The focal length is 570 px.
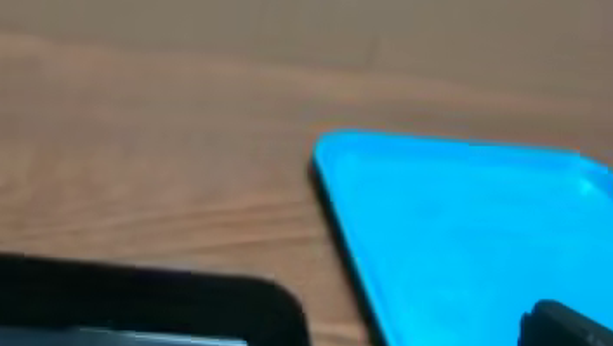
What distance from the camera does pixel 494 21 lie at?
68.3 cm

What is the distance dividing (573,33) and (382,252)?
0.489 metres

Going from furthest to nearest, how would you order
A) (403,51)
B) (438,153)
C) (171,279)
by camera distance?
(403,51) → (438,153) → (171,279)

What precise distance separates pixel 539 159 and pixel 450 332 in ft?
0.861

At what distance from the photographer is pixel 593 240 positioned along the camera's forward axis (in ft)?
1.548

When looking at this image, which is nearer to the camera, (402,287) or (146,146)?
(402,287)

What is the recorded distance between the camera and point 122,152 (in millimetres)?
418

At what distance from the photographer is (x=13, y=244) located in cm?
31.6

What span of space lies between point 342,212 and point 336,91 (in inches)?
9.05

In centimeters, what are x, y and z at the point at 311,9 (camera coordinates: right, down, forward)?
(0.5, -18.0, 61.2)

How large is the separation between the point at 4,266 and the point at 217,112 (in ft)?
0.912

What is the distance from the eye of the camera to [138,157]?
41.7 centimetres

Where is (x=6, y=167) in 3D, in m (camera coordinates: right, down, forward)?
(-0.206, -0.003, 0.369)

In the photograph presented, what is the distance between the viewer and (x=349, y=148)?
48.8 cm

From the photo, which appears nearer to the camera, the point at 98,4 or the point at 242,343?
the point at 242,343

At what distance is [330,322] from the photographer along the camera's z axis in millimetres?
333

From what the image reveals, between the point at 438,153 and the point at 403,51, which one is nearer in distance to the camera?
the point at 438,153

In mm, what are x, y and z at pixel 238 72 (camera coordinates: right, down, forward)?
(-72, -106, 584)

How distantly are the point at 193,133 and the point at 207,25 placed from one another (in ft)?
0.584

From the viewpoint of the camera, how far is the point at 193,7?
22.67 inches

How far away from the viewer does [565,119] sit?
2.257 feet

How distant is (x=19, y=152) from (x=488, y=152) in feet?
1.306

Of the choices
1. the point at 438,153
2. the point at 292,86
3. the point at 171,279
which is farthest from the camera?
the point at 292,86
